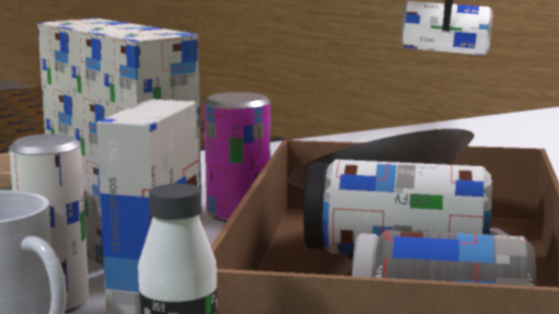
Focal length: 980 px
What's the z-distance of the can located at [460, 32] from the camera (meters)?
1.345 meters.
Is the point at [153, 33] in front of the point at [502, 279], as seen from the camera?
Nope.
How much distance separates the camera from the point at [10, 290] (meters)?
0.671 meters.
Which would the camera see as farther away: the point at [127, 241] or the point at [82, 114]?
The point at [82, 114].
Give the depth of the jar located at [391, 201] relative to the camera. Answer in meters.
0.736 meters.
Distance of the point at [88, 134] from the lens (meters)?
0.844 meters.
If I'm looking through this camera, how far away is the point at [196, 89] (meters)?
0.808 meters.
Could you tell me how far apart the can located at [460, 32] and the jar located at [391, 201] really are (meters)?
0.662 meters.
